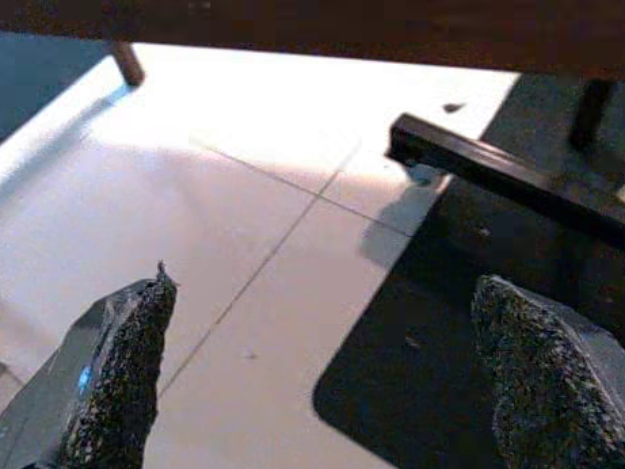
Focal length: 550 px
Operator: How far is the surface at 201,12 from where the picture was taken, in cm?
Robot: about 25.0cm
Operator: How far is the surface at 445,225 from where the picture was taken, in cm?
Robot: about 99.8cm
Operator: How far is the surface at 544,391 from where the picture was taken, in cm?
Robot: about 8.8cm
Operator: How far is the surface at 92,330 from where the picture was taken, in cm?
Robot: about 8.7cm
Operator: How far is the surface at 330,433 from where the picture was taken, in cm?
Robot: about 80.2cm
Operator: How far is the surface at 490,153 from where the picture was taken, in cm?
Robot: about 84.3cm
